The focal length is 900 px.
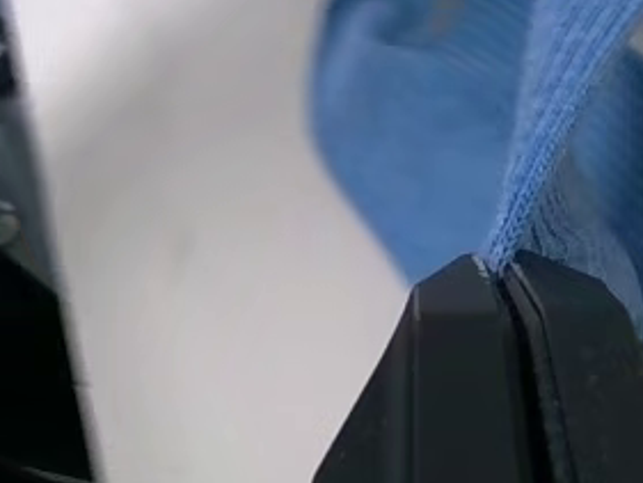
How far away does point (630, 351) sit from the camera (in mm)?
69

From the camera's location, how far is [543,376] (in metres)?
0.07

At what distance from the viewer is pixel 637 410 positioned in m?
0.06

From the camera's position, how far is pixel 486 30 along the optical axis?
22.2cm

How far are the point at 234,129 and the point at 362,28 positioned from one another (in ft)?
0.18

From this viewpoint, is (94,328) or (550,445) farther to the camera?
(94,328)

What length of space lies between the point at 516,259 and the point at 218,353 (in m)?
0.16

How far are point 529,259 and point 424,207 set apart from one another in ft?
0.39

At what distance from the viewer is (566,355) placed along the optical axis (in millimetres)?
68

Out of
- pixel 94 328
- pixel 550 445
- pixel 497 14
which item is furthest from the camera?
pixel 94 328

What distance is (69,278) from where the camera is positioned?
303mm

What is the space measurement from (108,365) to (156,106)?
9.9 centimetres

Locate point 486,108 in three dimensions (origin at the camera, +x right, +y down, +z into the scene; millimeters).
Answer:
(39, -31, 207)

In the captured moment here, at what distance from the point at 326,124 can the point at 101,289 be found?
0.09 meters

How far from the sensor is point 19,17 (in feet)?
1.46

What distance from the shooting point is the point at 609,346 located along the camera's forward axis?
0.226 ft

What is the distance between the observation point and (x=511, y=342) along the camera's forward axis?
0.07m

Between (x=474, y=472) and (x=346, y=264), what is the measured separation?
6.47 inches

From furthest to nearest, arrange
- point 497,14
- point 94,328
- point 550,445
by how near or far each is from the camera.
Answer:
point 94,328 > point 497,14 > point 550,445

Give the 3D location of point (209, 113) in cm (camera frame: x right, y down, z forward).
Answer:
(-3.6, -4.2, 29.8)

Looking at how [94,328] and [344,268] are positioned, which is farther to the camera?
[94,328]

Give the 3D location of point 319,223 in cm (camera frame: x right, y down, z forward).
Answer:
(0.0, -0.5, 23.8)

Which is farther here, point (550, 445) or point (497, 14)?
point (497, 14)
